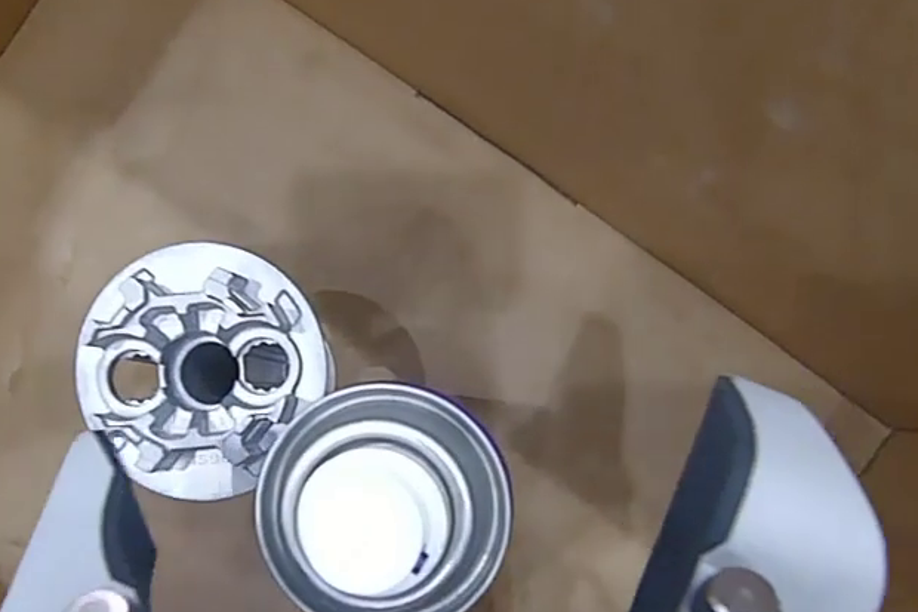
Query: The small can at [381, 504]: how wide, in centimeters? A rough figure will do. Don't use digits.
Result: four centimetres
